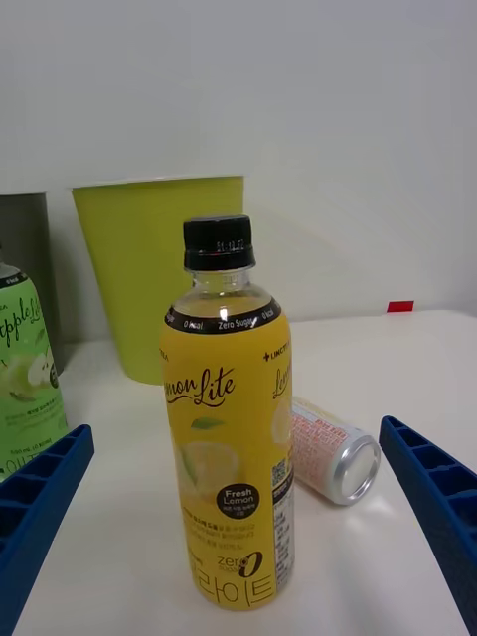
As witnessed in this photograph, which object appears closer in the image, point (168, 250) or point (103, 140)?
point (168, 250)

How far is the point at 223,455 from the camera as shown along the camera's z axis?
17.5 centimetres

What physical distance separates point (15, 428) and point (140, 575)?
15.0cm

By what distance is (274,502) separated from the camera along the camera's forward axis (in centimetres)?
19.1

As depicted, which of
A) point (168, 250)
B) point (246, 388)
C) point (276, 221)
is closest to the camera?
point (246, 388)

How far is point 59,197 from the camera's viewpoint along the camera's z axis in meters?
0.53

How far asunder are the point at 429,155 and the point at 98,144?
1.507 feet

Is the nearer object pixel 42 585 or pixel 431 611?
pixel 431 611

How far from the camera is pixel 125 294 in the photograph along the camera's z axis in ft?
1.39

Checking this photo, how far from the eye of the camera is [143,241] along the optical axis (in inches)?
15.43

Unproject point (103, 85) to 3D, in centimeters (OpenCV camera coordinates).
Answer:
(-16.6, -29.0, 48.0)

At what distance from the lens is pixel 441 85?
20.44 inches

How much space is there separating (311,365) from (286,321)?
1.059ft

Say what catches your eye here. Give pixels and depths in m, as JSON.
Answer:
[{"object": "light green bin", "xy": [158, 269], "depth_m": 0.405}, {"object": "green bottle", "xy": [29, 368], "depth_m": 0.298}, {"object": "orange label", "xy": [328, 453], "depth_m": 0.263}]

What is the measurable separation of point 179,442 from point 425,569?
0.566 ft

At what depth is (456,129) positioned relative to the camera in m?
0.54

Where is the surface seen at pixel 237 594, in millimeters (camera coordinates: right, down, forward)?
(0, 147, 206)

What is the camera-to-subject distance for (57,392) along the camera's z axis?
0.33 m
